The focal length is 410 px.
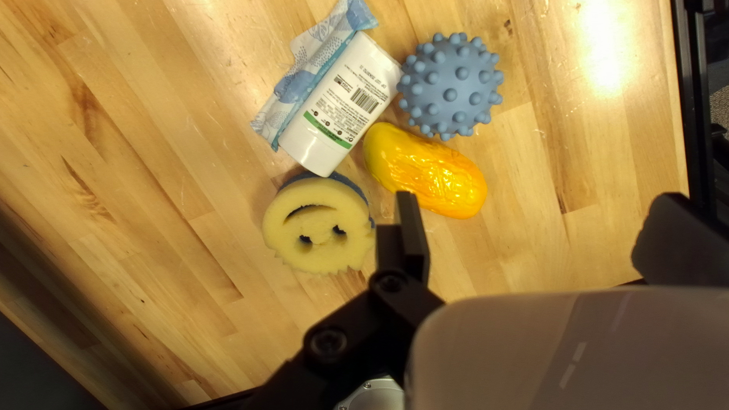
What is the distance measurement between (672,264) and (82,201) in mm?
484

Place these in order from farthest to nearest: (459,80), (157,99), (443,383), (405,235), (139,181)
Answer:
(139,181) > (157,99) > (459,80) > (405,235) > (443,383)

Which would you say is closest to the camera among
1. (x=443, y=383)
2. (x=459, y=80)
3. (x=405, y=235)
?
(x=443, y=383)

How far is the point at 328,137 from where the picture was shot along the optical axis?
13.27 inches

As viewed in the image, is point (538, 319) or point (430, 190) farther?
point (430, 190)

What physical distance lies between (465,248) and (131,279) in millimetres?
377

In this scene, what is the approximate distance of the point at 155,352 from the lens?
1.700ft

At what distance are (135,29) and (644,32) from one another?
1.350 ft

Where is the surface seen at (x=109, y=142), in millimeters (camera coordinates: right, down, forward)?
(-243, -64, 384)

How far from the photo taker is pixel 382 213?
0.406 m

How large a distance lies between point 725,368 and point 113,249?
505 millimetres

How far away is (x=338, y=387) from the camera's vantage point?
92 mm

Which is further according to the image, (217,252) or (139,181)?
(217,252)

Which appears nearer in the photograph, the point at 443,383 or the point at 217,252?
the point at 443,383

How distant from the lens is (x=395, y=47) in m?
0.332

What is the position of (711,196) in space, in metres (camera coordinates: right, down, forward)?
(0.326, -0.013, 0.379)

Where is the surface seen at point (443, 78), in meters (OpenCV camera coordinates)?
(0.054, -0.089, 0.274)

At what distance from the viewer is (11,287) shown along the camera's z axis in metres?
0.477

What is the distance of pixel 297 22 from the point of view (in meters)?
0.327

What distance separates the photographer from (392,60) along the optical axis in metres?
0.311

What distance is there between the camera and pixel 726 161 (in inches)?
15.32

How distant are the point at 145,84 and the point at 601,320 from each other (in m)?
0.392

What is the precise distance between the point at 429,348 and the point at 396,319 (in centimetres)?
2.4
